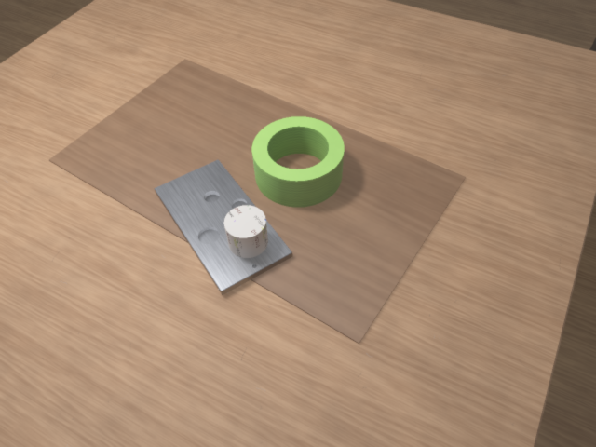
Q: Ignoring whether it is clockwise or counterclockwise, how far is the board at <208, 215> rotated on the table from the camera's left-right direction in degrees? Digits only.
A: 57
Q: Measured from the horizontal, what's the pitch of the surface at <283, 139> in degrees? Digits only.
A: 90
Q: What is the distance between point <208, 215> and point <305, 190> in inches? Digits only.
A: 4.8
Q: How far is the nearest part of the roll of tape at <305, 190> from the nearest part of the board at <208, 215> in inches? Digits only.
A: 0.8
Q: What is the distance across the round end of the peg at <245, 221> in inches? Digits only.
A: 1.8
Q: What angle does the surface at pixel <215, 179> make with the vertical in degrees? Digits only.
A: 90
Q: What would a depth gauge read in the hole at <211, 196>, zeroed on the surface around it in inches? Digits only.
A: 0.3
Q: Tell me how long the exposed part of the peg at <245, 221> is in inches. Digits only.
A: 1.5
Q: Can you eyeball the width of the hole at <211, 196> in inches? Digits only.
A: 0.8
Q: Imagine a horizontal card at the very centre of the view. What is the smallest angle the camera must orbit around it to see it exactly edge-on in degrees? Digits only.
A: 52
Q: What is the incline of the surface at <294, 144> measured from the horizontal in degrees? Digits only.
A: 90
